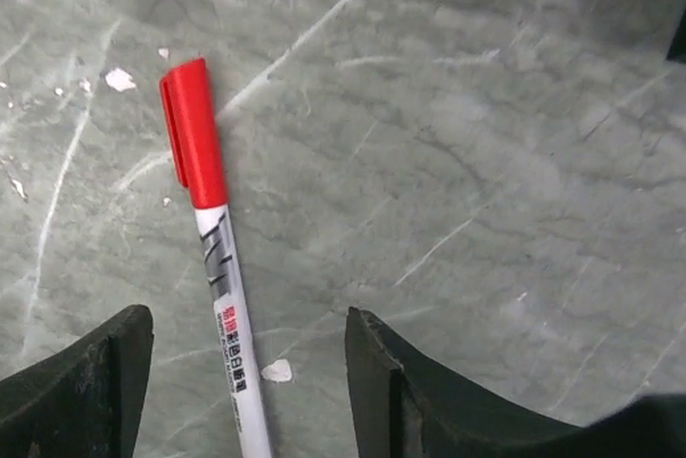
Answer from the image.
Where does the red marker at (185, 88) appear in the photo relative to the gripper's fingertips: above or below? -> The red marker at (185, 88) appears above the gripper's fingertips in the photo.
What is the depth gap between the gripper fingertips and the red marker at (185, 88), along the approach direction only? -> 0.056 m more.
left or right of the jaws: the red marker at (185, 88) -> Left, as far as I can tell.
